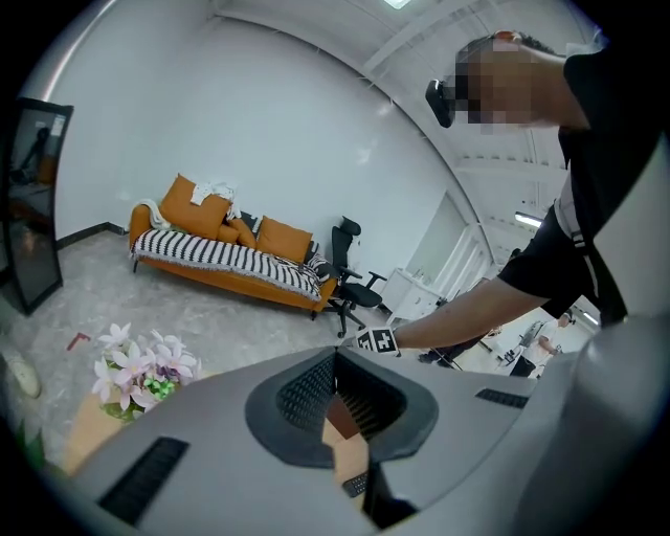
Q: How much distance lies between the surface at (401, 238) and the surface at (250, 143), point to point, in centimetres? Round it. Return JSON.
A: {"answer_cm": 223}
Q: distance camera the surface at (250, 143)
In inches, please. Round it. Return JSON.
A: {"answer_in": 45}
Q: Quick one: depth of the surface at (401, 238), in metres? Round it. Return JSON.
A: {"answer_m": 2.26}
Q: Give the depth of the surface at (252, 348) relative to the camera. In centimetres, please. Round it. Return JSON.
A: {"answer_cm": 92}
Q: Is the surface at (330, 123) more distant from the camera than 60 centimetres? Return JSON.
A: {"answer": true}
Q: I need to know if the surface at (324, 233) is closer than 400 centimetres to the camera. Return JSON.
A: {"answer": true}
